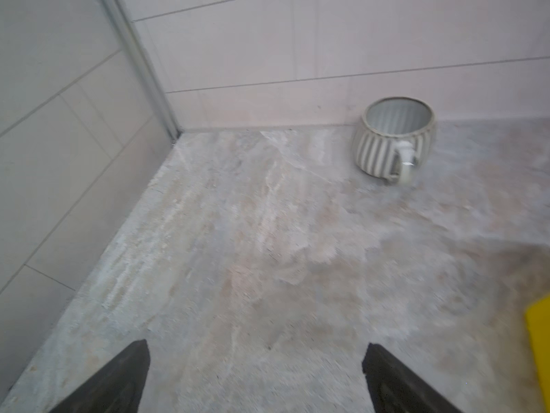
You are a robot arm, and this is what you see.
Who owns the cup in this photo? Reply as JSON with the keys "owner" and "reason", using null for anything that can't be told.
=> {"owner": null, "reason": "The photo doesn't show who the cup belongs to."}
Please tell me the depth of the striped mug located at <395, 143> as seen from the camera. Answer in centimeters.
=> ~29.0 centimeters.
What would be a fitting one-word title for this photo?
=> Mug
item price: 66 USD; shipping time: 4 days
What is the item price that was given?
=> The item price given is 66 USD.
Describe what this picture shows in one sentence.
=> A ribbed, light-coloured mug sits near the back of a mottled stone-look counter in a tiled corner, with two dark gripper fingers at the bottom and part of something yellow at the right edge.
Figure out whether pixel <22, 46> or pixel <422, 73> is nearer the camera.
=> Pixel <22, 46>.
